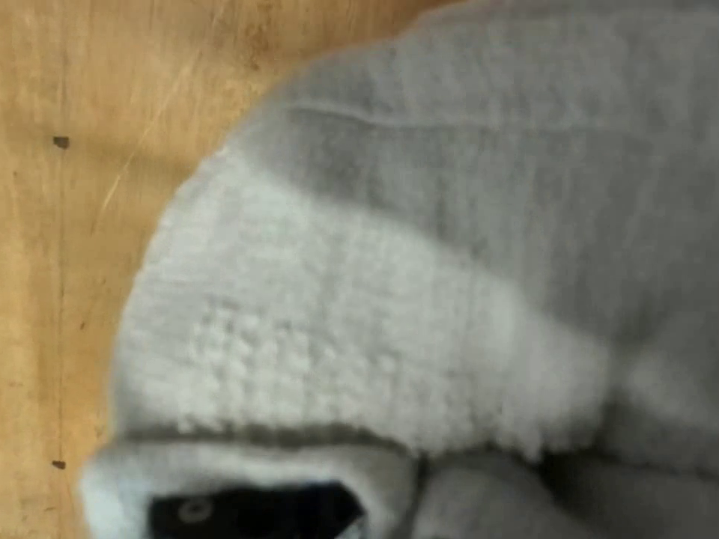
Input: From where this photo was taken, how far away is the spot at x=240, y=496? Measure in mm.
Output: 88 millimetres
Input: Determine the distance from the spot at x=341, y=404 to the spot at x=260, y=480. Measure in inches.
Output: 0.8 inches
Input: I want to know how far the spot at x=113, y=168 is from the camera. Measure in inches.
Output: 8.5 inches
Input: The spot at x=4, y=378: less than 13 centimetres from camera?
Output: no
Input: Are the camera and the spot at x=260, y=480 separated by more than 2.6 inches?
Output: yes
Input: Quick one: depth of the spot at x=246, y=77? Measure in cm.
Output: 20.3 centimetres
